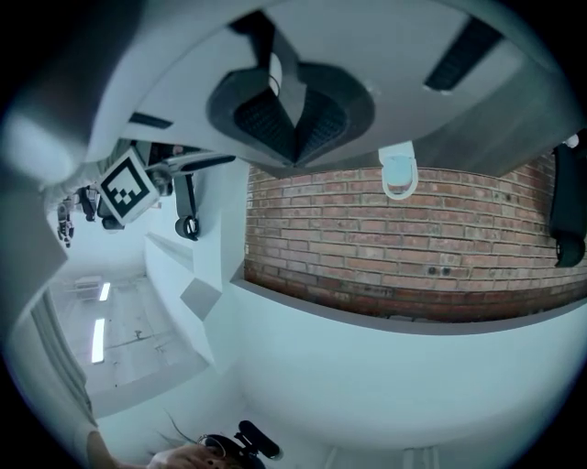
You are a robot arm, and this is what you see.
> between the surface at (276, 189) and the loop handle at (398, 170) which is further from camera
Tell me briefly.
I'd go with the surface at (276, 189).
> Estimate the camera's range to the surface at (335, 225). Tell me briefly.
I'd estimate 0.635 metres.
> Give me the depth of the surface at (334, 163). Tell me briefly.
Estimated at 0.551 metres.
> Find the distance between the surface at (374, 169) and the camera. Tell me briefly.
Somewhere near 0.536 metres.
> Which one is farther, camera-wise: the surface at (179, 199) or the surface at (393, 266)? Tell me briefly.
The farther one is the surface at (179, 199).
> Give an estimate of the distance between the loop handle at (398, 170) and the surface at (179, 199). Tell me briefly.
About 1.132 metres, straight-line.
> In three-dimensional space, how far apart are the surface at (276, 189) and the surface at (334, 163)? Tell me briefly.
They're about 0.369 metres apart.
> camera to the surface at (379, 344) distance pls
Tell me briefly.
0.410 metres from the camera.
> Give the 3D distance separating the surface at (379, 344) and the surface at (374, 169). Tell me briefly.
roughly 0.741 metres
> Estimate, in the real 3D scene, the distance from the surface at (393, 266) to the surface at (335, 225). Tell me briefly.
~0.315 metres
